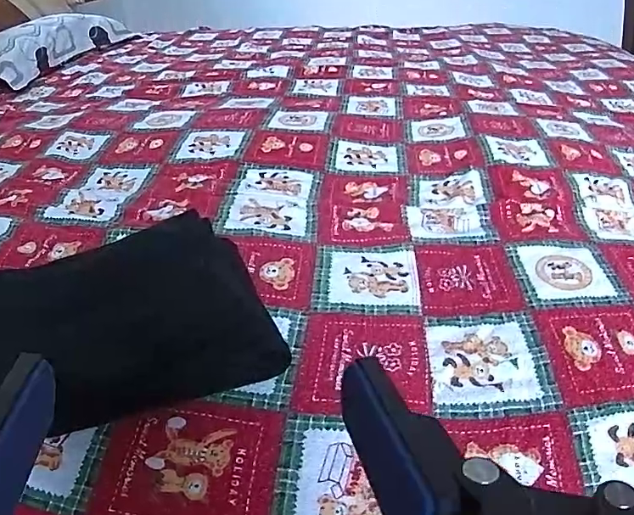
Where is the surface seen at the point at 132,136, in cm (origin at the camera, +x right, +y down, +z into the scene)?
(-24.9, -16.7, 66.9)

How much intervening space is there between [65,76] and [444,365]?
1.025m

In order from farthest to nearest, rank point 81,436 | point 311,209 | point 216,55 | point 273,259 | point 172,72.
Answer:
point 216,55 → point 172,72 → point 311,209 → point 273,259 → point 81,436

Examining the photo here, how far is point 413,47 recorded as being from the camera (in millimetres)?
1199

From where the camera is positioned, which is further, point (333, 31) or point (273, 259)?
point (333, 31)

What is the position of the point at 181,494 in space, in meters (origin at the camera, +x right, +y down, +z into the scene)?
(-0.066, 0.127, 0.250)

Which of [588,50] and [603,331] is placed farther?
[588,50]

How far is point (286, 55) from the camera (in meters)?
1.091

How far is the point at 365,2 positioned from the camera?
7.175 ft

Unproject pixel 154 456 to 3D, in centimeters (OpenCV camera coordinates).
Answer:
(-8.6, 11.3, 26.7)

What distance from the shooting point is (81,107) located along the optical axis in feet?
2.686

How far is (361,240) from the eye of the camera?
18.66 inches

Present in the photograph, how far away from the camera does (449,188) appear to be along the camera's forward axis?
0.561 meters

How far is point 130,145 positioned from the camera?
64.9cm

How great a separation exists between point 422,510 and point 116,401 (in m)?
0.247

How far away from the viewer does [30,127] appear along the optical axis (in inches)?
27.97

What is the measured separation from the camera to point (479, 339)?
0.359 metres

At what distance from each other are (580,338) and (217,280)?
265 millimetres

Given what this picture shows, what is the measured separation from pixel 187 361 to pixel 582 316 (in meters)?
0.290

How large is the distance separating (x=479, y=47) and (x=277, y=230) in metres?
0.999

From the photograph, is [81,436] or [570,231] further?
[570,231]

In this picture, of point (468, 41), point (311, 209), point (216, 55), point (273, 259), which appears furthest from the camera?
point (468, 41)

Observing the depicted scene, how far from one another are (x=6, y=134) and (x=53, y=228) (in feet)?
1.174
